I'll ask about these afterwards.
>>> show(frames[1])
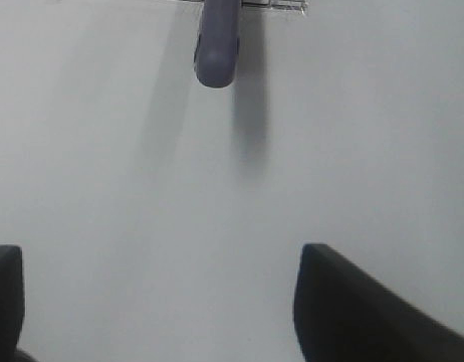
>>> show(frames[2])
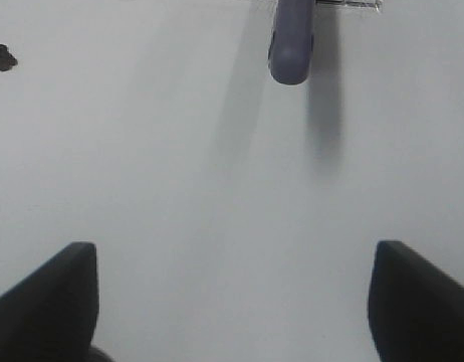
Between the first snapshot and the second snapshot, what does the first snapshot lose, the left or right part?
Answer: Left
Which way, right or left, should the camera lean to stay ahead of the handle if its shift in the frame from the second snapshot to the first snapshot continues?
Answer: Left
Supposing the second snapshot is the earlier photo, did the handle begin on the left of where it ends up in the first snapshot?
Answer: No
